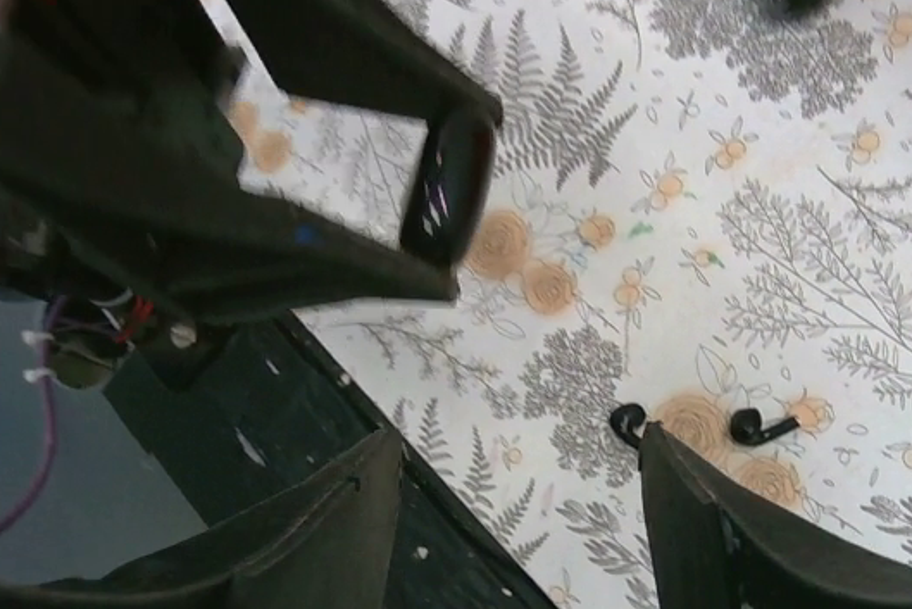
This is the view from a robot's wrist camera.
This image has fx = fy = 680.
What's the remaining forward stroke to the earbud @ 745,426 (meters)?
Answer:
0.096 m forward.
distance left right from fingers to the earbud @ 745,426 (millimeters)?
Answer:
That's 102 mm right.
